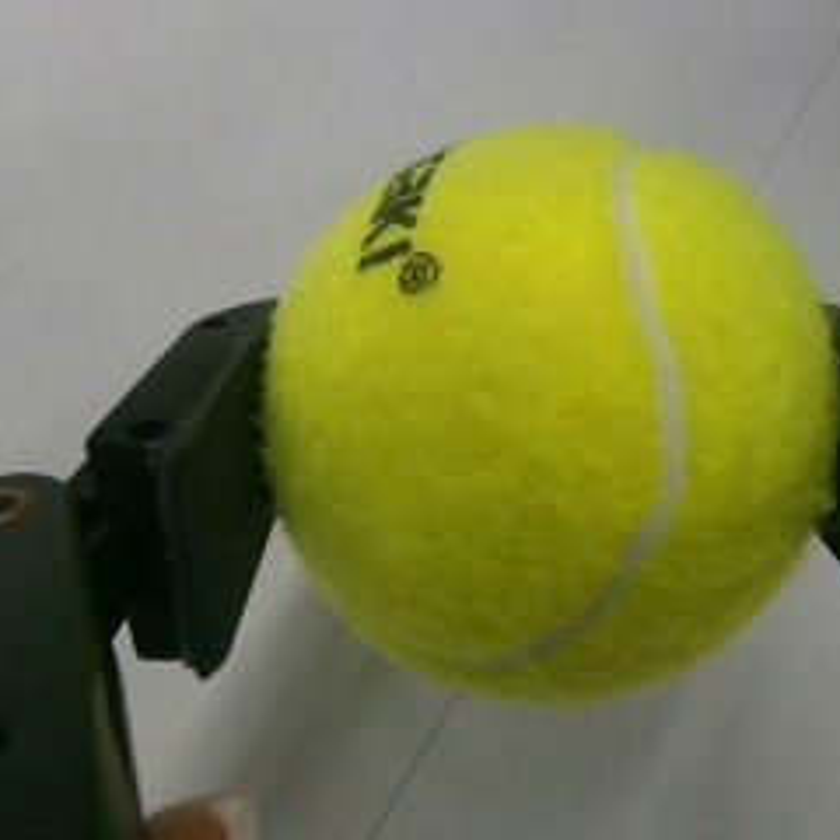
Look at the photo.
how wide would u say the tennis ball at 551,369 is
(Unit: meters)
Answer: ~0.066m.
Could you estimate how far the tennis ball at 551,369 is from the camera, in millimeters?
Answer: ~74mm.
